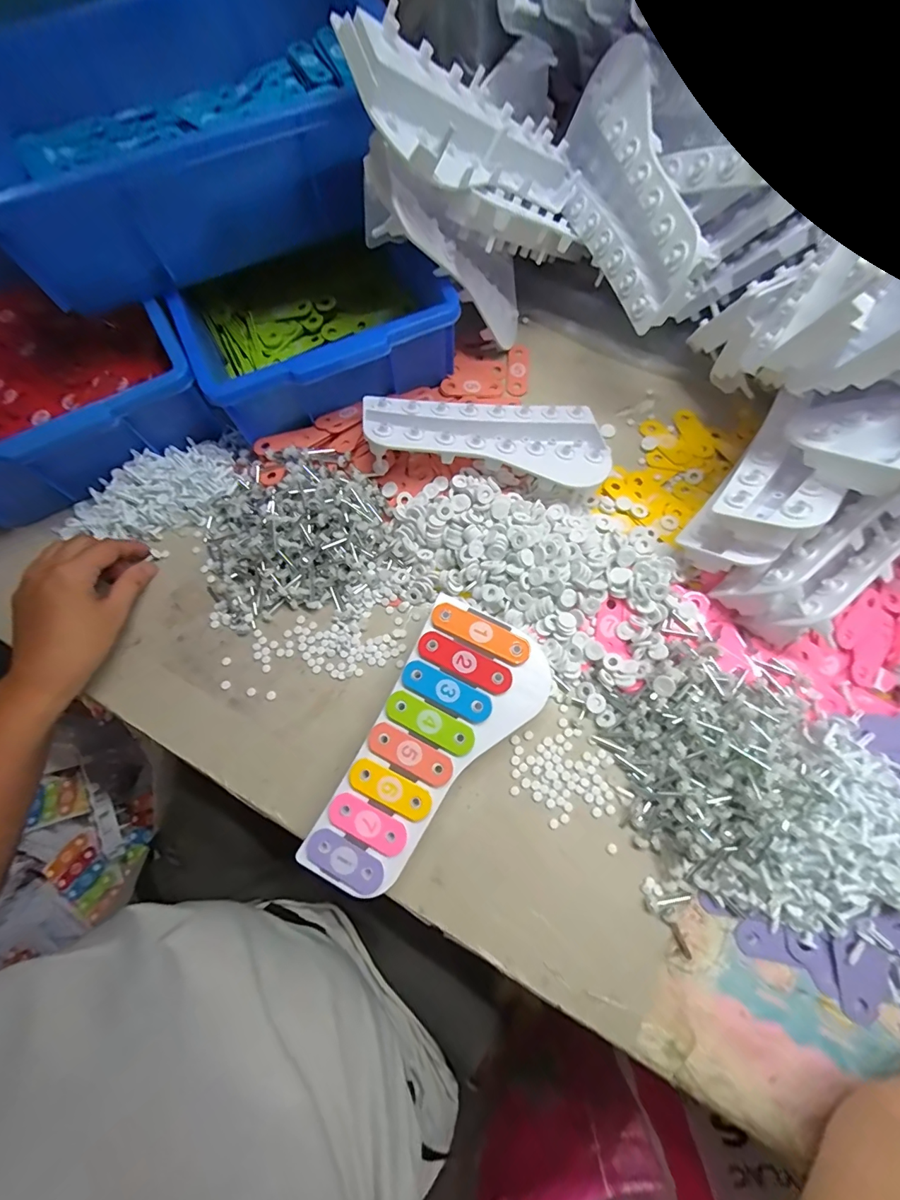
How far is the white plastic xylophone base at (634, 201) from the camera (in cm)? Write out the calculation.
Endpoints: (599, 61), (671, 317)
True span ≈ 23.0 cm
Span in the image = √((671 − 599)² + (317 − 61)²) = 266 px
Focal length ≈ 440 px
Distance = focal length × true span ÷ span in the image = 440 × 23.0 ÷ 266 = 38.0 cm
